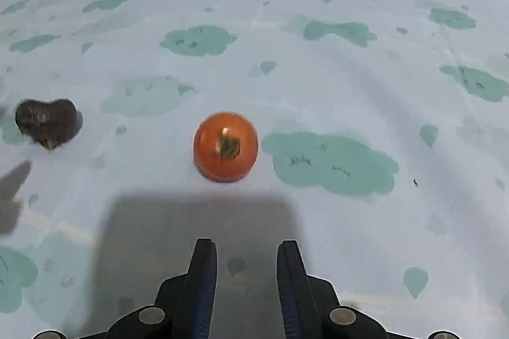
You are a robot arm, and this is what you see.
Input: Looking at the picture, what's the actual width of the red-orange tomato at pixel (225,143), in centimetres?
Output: The red-orange tomato at pixel (225,143): about 2.9 cm.
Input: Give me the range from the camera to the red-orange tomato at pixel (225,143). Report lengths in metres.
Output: Looks like 0.153 m.
